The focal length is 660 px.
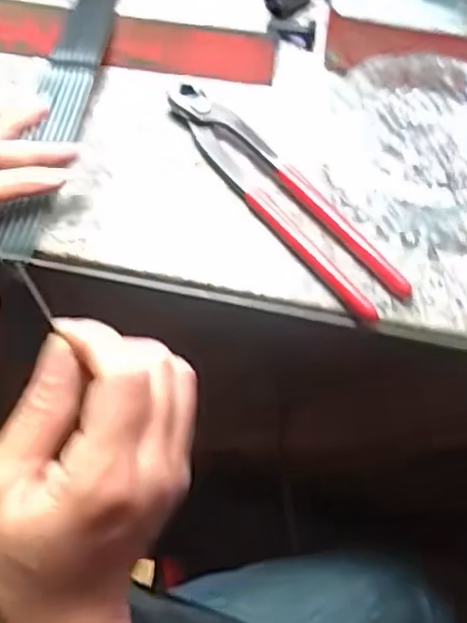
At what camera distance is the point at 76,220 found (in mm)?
389

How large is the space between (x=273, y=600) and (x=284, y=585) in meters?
0.019

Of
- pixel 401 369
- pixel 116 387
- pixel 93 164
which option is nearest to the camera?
pixel 116 387

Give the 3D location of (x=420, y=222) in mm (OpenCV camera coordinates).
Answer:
(109, -52, 377)

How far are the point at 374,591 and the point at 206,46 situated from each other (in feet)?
1.392

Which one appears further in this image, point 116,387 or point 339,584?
point 339,584

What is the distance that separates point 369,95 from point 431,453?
2.173ft

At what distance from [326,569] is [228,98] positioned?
0.373m

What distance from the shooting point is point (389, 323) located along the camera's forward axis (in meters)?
0.363

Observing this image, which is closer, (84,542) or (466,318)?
(84,542)

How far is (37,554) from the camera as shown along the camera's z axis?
234 mm

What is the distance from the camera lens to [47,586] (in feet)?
0.782

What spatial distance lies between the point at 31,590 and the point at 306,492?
2.467ft

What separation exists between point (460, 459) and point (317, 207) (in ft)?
2.207

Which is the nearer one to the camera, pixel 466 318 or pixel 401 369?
pixel 466 318

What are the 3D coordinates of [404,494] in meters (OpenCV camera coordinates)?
(0.241, 0.254, 0.944)

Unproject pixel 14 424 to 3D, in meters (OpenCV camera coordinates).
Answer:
(-0.081, 0.041, 0.249)

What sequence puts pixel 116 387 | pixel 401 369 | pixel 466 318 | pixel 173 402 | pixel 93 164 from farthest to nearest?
pixel 401 369 > pixel 93 164 > pixel 466 318 > pixel 173 402 > pixel 116 387

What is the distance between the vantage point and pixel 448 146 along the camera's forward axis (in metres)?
0.398

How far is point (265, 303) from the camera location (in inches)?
14.54

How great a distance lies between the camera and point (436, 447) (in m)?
0.947

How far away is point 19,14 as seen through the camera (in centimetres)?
44.5

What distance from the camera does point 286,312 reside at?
370 millimetres
